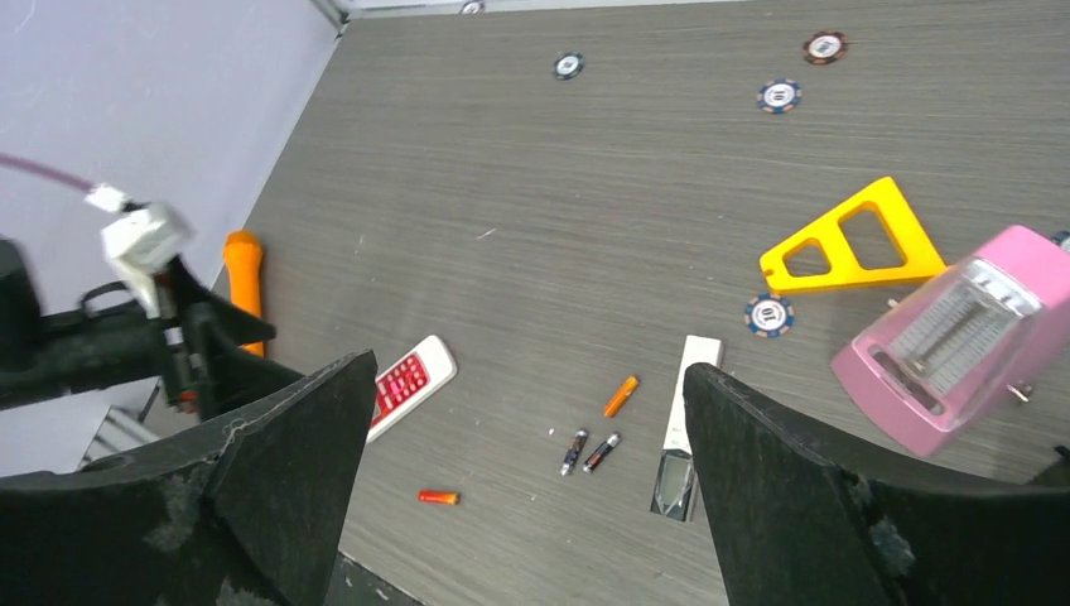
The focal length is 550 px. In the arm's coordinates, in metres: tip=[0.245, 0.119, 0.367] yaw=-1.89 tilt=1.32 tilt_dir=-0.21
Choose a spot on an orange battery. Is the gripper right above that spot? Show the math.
Orange battery: pixel (630, 385)
Going straight down, the gripper lands at: (703, 486)
Gap right in the image ≈ -0.054 m
Gap up in the image ≈ 0.089 m
Image right, in the arm's axes = (cos(yaw), sin(yaw)) = (cos(-1.89), sin(-1.89)) = (-0.314, -0.949)
Image up, in the arm's axes = (-sin(yaw), cos(yaw)) = (0.949, -0.314)
Move = gap right * image right + gap up * image up = -0.054 * (-0.314, -0.949) + 0.089 * (0.949, -0.314) = (0.101, 0.023) m
Goal = tip + move = (0.245, 0.119) + (0.101, 0.023) = (0.346, 0.142) m
Distance to move = sqrt(0.101^2 + 0.023^2) = 0.104 m
Lined up (within 0.02 m)? 0.104 >= 0.02, so no
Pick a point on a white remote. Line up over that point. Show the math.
White remote: pixel (425, 369)
Going straight down, the gripper lands at: (703, 486)
Gap right in the image ≈ -0.270 m
Gap up in the image ≈ 0.127 m
Image right, in the arm's axes = (cos(yaw), sin(yaw)) = (cos(-1.89), sin(-1.89)) = (-0.314, -0.949)
Image up, in the arm's axes = (-sin(yaw), cos(yaw)) = (0.949, -0.314)
Move = gap right * image right + gap up * image up = -0.270 * (-0.314, -0.949) + 0.127 * (0.949, -0.314) = (0.205, 0.216) m
Goal = tip + move = (0.245, 0.119) + (0.205, 0.216) = (0.450, 0.335) m
Distance to move = sqrt(0.205^2 + 0.216^2) = 0.298 m
Lined up before moving (within 0.02 m)? 0.298 >= 0.02, so no
